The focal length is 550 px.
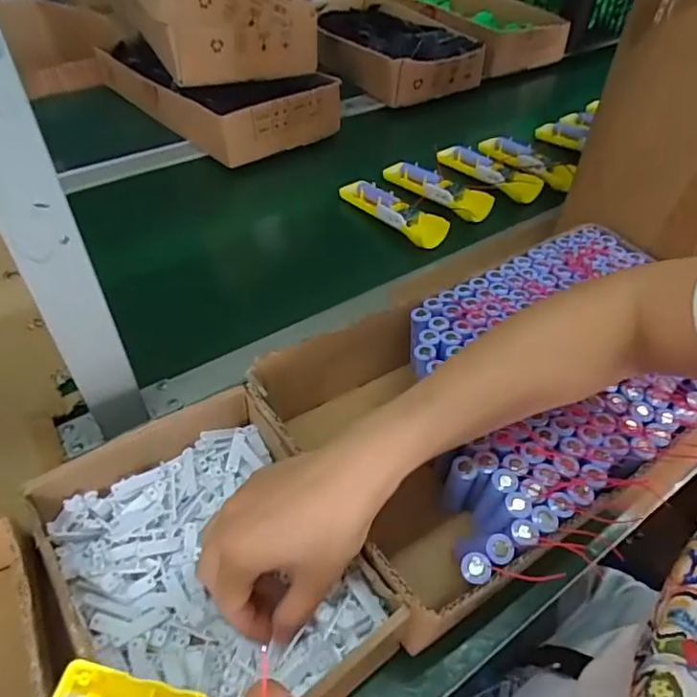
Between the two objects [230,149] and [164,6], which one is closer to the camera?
[164,6]

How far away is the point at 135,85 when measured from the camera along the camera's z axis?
816 millimetres

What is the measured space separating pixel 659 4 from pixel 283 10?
0.42 meters

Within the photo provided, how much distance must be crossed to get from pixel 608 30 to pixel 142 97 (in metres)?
0.88

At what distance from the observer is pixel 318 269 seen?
842 mm

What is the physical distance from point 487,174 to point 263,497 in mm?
589

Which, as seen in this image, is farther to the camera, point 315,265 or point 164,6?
point 315,265

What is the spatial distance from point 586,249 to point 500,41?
21.17 inches

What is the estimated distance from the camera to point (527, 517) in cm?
35.8

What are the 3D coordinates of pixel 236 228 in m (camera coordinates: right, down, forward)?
(-0.165, -0.177, 0.809)

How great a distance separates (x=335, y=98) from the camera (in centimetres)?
80.7

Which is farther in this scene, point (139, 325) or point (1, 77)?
point (139, 325)

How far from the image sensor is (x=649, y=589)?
1.770ft

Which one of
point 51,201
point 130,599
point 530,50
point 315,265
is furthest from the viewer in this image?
point 530,50

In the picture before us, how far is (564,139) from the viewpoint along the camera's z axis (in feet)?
2.70

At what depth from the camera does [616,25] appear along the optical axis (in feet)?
3.48

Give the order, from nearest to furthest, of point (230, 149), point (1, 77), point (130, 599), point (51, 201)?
1. point (1, 77)
2. point (51, 201)
3. point (130, 599)
4. point (230, 149)

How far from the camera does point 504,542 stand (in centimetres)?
34.3

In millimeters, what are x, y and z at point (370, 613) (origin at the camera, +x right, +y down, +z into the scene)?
(14, 163, 338)

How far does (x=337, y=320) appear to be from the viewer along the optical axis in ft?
1.95

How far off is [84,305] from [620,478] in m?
0.39

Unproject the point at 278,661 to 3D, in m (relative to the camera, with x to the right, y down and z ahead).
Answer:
(-0.043, 0.192, 0.336)

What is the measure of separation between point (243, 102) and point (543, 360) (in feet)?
1.86
